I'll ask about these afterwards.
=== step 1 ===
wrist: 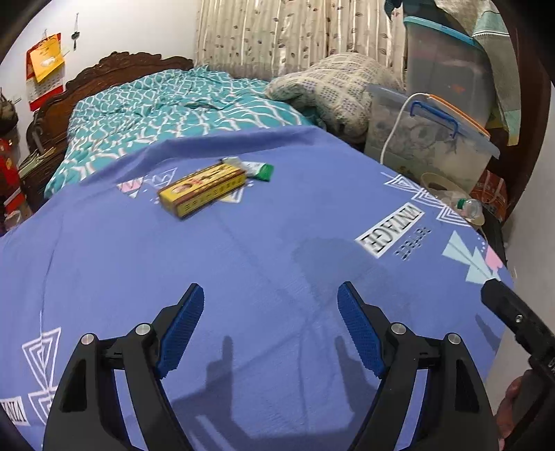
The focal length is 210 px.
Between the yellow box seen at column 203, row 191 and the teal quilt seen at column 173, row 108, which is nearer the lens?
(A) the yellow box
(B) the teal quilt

A

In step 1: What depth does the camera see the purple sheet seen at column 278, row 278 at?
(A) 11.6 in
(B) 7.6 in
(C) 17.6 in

B

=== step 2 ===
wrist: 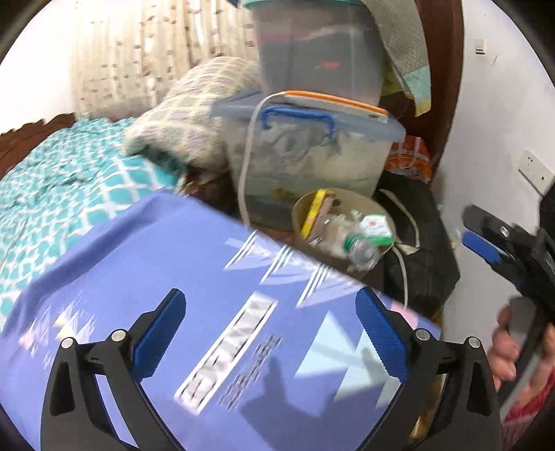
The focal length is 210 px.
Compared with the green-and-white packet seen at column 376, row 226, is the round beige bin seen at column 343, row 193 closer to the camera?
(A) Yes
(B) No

B

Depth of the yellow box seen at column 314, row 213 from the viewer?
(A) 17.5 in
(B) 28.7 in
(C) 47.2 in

A

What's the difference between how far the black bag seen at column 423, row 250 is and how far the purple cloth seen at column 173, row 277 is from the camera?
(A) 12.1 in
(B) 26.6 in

A

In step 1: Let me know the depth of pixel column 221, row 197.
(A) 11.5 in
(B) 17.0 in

A

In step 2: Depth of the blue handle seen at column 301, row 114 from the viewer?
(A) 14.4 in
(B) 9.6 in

A

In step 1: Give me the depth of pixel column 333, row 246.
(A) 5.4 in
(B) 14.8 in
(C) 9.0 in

C

